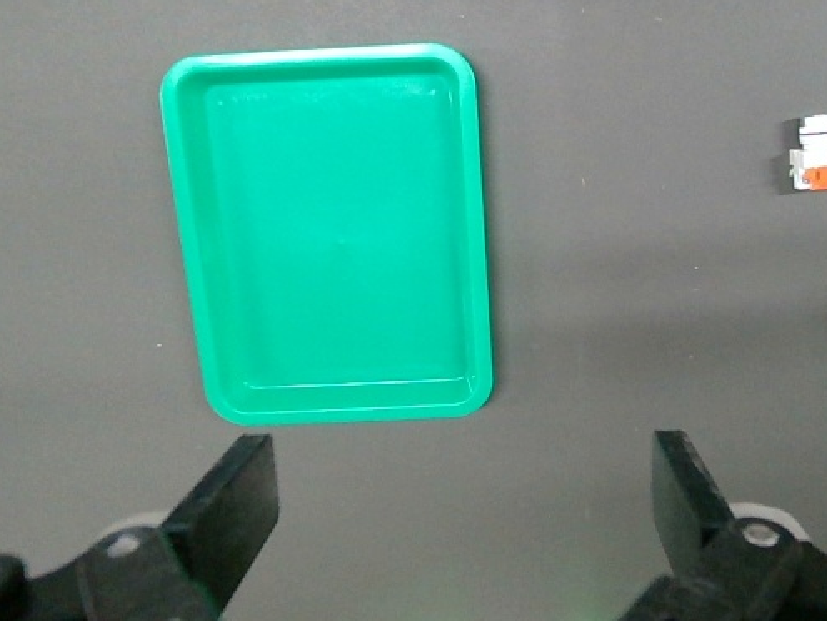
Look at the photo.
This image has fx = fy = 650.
Does the tray fit in 50 cm of space side to side?

Yes

At what distance from the camera does the tray appear?

Looks like 58.5 cm.

